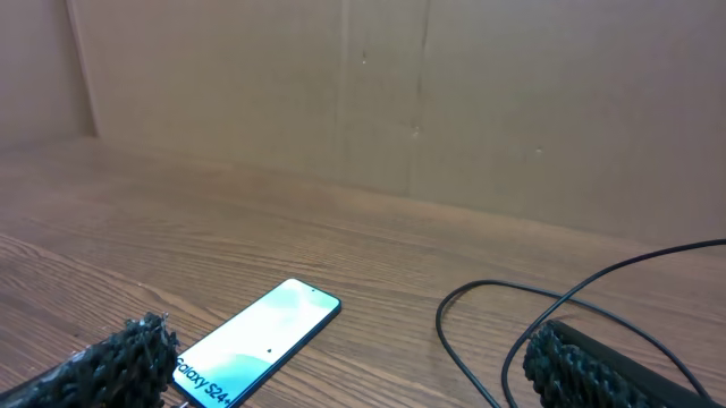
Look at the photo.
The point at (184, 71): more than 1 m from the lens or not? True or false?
False.
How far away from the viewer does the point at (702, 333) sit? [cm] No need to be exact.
I'd estimate 37 cm.
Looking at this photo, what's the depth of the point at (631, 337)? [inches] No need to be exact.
Close to 14 in.
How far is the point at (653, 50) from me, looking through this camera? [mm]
I'd say 466 mm.
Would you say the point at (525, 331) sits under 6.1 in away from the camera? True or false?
False.
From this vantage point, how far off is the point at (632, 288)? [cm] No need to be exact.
Depth: 43 cm.
